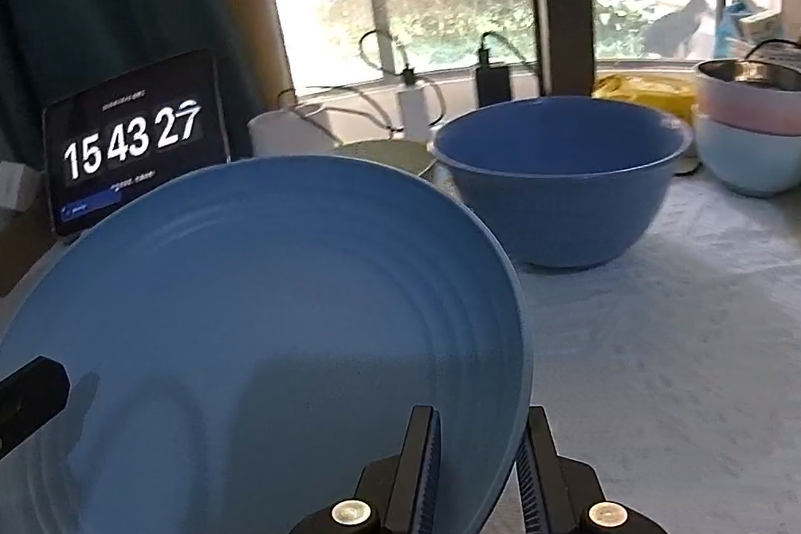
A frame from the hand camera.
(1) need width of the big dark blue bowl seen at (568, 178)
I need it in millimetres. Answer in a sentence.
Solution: The big dark blue bowl seen at (568, 178) is roughly 118 millimetres across.
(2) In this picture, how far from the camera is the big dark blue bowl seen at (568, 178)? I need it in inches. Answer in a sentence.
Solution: In this image, the depth of the big dark blue bowl seen at (568, 178) is roughly 9 inches.
